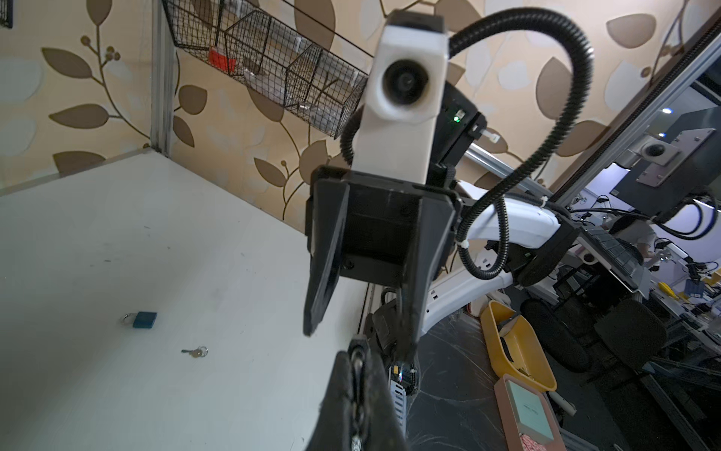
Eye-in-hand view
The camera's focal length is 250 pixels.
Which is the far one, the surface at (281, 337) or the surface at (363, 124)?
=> the surface at (281, 337)
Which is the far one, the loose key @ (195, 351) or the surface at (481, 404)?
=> the surface at (481, 404)
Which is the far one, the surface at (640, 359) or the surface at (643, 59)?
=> the surface at (640, 359)
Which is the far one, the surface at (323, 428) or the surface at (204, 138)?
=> the surface at (204, 138)
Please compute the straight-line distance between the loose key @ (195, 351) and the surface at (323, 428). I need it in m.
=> ~0.461 metres
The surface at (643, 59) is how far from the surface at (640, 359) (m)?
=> ~2.372 metres
